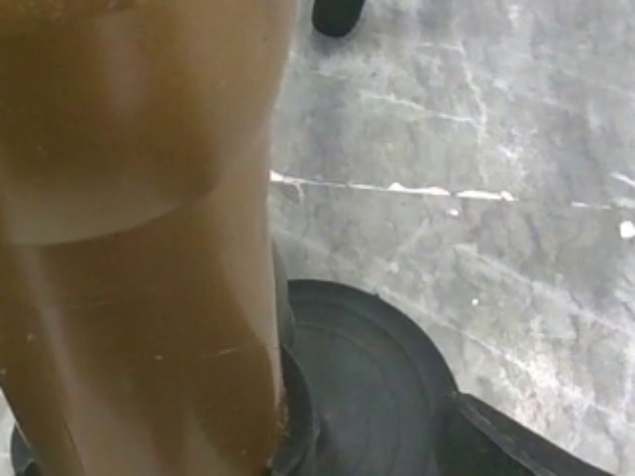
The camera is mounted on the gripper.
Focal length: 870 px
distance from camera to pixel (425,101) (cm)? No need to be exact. 36 cm from the camera.
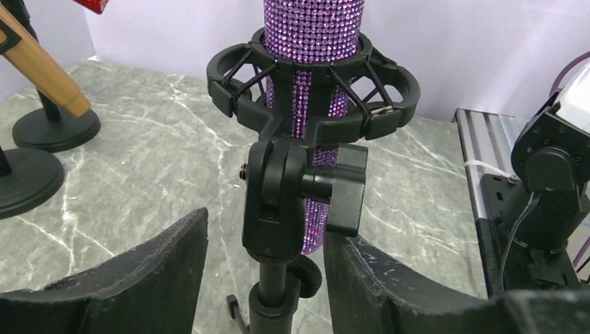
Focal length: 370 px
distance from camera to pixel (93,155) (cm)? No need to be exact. 48 cm from the camera.
